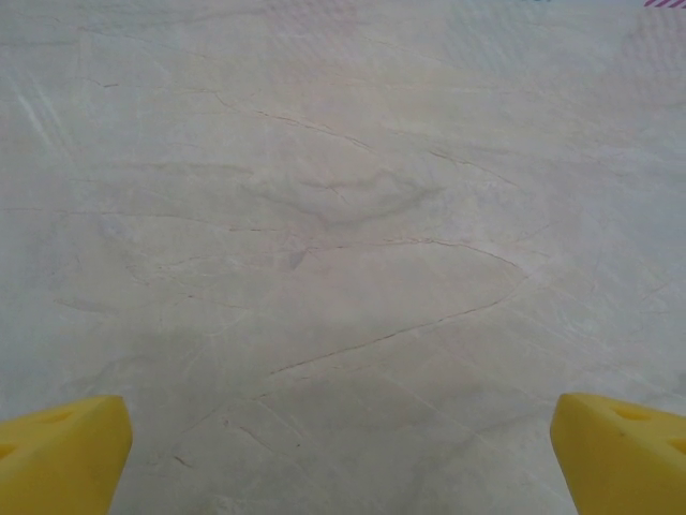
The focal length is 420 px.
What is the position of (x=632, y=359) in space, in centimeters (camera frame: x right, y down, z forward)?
(11.7, 4.0, 16.4)

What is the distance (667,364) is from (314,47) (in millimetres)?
277

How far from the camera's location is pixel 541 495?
13.5cm

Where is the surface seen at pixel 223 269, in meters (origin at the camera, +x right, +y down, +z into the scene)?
(-0.049, 0.005, 0.181)

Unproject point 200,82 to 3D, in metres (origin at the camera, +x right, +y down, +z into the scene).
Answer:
(-0.087, -0.112, 0.266)

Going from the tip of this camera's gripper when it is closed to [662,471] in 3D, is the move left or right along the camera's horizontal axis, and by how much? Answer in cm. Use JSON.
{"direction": "right", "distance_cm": 4.9}

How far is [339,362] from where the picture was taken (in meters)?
0.159

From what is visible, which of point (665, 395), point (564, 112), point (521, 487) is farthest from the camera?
point (564, 112)

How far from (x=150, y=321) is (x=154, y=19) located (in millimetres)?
261

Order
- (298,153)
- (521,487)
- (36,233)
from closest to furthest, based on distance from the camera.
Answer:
(521,487) < (36,233) < (298,153)

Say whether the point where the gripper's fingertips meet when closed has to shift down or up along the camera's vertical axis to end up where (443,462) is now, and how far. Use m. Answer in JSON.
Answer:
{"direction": "down", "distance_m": 0.033}

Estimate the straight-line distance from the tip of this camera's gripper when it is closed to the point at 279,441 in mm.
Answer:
58

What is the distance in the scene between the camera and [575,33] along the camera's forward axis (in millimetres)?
331

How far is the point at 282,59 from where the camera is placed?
287 mm

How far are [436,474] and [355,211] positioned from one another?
11.8cm

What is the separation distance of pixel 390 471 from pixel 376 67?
9.86 inches

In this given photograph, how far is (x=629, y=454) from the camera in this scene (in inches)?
2.78

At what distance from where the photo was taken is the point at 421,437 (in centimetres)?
14.4

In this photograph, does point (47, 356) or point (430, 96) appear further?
point (430, 96)

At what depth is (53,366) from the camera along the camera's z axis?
0.152 metres

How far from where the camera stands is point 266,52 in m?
0.293

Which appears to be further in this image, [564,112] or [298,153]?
[564,112]

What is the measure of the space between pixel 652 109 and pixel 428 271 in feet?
0.699

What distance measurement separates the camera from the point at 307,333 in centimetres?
16.5

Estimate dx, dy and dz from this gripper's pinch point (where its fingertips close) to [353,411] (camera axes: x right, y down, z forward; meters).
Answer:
(0.005, 0.018, 0.055)

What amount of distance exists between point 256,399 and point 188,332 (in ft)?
0.128
